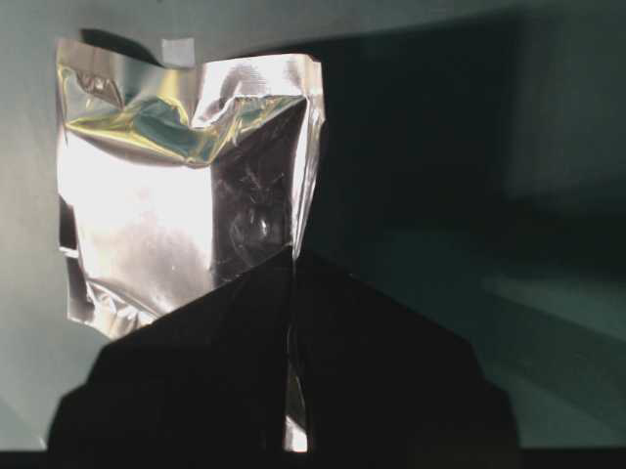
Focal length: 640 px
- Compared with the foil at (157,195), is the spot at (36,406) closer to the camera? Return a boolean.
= False
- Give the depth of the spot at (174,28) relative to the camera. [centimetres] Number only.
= 20.1
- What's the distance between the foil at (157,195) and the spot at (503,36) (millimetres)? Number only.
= 121
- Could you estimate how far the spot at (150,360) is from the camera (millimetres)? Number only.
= 86
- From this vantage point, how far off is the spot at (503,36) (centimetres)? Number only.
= 12.3
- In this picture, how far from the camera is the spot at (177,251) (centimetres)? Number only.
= 20.7
